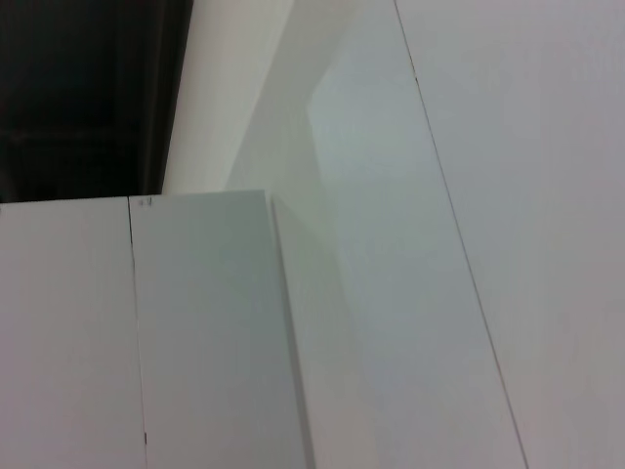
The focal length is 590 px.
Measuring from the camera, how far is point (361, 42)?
954mm

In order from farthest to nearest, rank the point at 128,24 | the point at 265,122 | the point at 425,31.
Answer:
the point at 128,24 → the point at 265,122 → the point at 425,31

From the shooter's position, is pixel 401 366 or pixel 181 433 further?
pixel 181 433

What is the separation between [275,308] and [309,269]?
228 millimetres

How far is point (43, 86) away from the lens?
4.190 meters

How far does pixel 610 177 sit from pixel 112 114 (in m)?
4.321

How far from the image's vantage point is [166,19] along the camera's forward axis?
2851mm

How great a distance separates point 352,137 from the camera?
1.000m

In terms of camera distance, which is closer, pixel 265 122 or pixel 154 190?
pixel 265 122

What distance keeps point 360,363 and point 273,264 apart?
1.655 feet

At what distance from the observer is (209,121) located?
83.70 inches

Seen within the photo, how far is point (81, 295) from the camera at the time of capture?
4.599ft

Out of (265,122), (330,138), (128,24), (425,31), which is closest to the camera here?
(425,31)

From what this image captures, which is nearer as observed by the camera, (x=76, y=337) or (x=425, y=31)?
(x=425, y=31)

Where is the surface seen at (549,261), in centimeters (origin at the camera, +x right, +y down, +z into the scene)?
(23.0, 2.5, 59.4)

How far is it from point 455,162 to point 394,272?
0.220 meters

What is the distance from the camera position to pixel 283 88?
1.330 m

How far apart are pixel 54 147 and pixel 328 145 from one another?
4025 millimetres

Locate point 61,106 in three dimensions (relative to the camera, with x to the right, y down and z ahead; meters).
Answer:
(-1.876, -0.939, 4.340)

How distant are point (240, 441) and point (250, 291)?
0.338 m

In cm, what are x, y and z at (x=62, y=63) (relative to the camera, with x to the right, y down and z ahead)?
(-172.5, -115.9, 402.2)

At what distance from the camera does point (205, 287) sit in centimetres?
142.5

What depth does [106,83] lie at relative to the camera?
4.170 m
